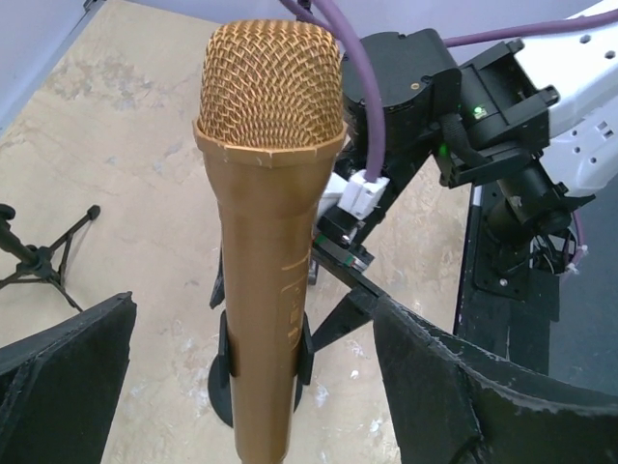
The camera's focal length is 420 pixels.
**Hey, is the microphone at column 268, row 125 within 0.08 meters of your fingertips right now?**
yes

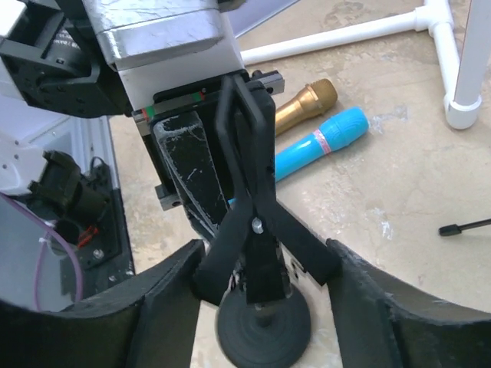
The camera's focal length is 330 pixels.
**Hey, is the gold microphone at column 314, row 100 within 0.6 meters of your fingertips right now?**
yes

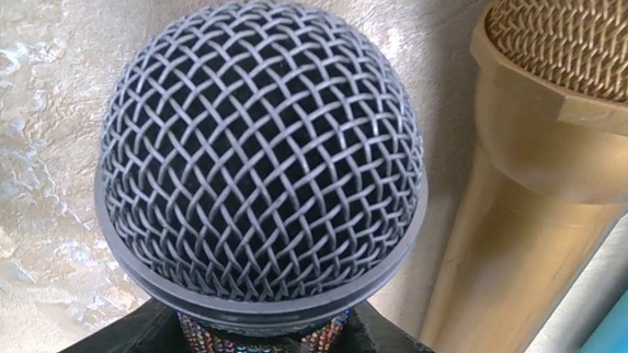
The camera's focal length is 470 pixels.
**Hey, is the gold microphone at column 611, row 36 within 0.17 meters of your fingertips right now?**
yes

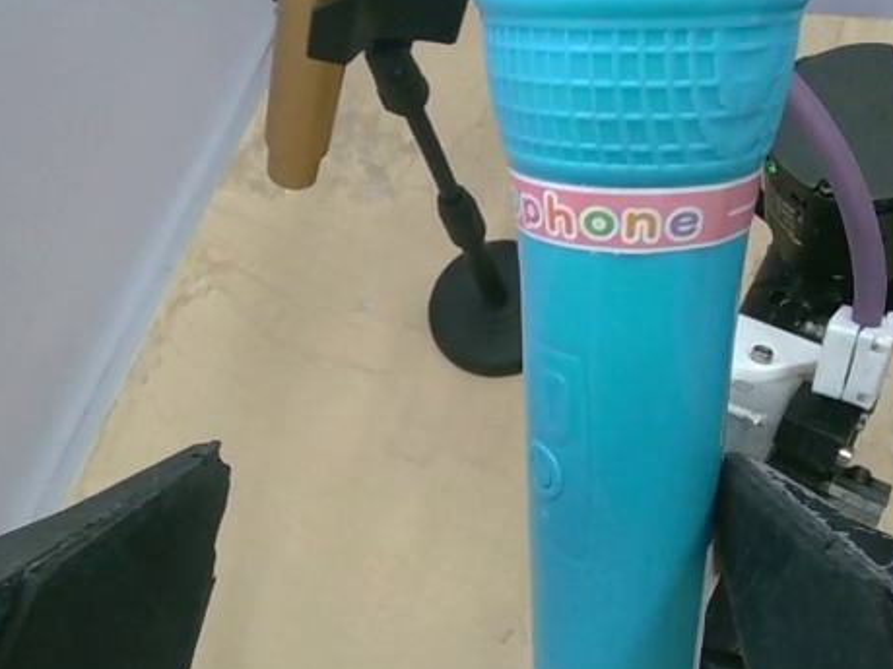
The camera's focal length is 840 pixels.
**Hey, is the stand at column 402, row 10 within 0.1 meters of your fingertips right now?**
no

